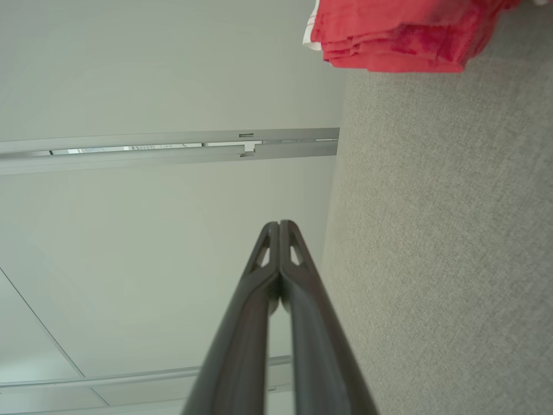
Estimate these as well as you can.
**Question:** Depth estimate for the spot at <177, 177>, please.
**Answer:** Approx. 56.3 cm.

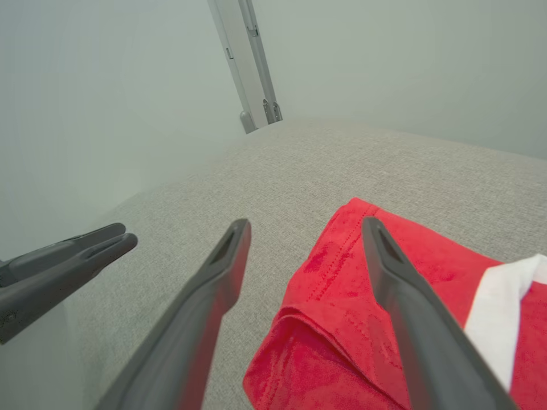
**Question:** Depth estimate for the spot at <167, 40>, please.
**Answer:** Approx. 79.9 cm.

